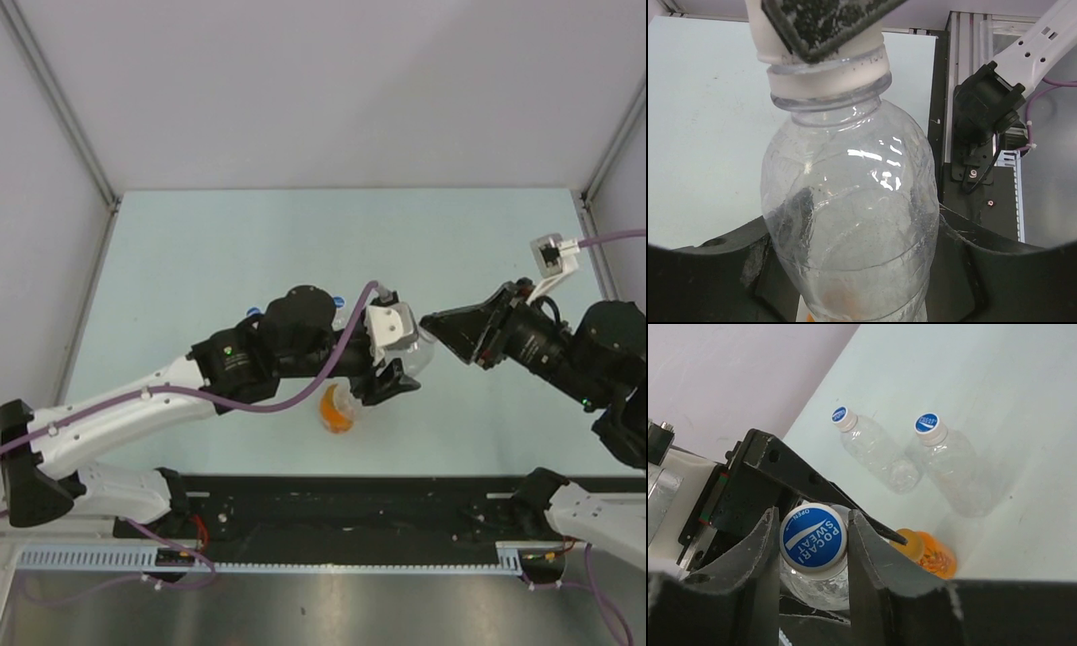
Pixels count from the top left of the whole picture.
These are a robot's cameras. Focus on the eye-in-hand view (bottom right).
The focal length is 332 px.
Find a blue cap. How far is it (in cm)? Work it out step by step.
Location: (813, 536)
Edges: (814, 503), (814, 573)
Size in pixels = 573 - 503 = 70 px
Real size ~ 2.7 cm
Distance = focal length * real size / size in pixels = 332 * 2.7 / 70 = 12.8 cm
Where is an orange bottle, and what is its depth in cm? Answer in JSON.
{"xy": [926, 554], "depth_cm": 42.3}
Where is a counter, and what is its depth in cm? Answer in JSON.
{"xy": [1001, 376], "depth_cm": 56.6}
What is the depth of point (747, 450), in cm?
18.4
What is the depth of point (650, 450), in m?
0.143
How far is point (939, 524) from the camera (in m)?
0.521
